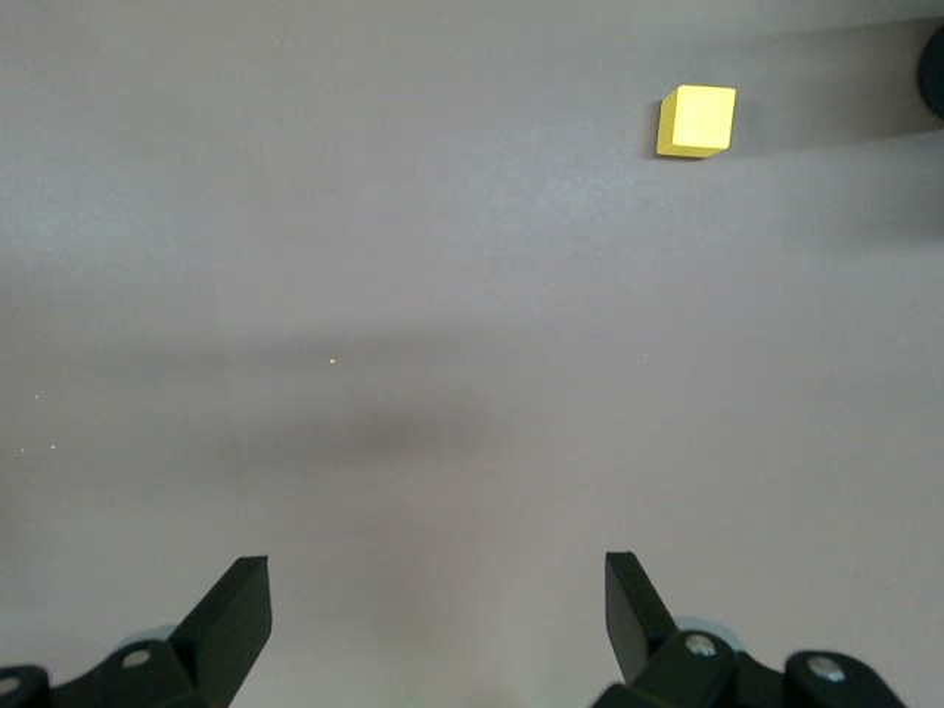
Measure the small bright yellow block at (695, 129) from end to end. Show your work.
Actual span ≈ 5.9 cm
Edges: (693, 157), (699, 85)
Span in the image = √((699 − 693)² + (157 − 85)²) = 72 px
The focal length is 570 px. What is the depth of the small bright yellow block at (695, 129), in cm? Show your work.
Distance = focal length × actual span / span in the image = 570 × 5.9 / 72 = 46.7 cm
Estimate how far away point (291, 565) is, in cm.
60.8
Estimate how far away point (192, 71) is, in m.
0.525
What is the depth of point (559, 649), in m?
0.620
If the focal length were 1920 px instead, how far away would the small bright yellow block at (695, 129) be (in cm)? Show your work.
Distance = focal length × actual span / span in the image = 1920 × 5.9 / 72 = 157.3 cm
